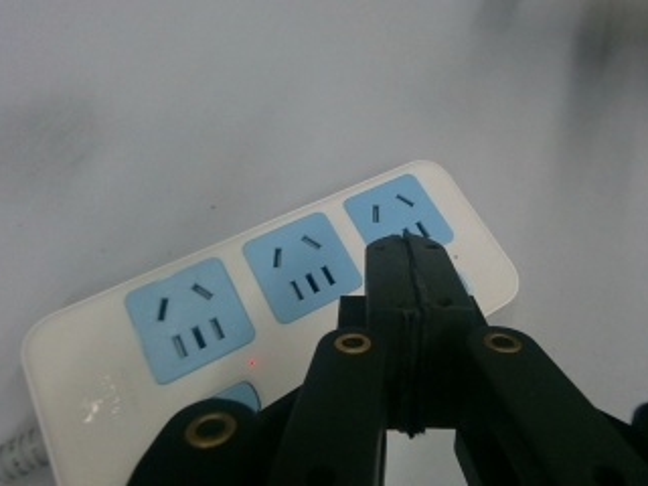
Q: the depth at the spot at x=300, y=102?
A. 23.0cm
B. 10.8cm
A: A. 23.0cm
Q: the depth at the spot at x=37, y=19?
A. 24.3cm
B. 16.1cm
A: A. 24.3cm
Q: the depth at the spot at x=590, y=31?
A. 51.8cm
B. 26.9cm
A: B. 26.9cm
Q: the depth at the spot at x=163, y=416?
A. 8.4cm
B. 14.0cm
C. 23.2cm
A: B. 14.0cm
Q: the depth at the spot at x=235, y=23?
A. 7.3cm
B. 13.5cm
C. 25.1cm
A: C. 25.1cm
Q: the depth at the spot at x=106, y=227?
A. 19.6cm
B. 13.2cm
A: A. 19.6cm
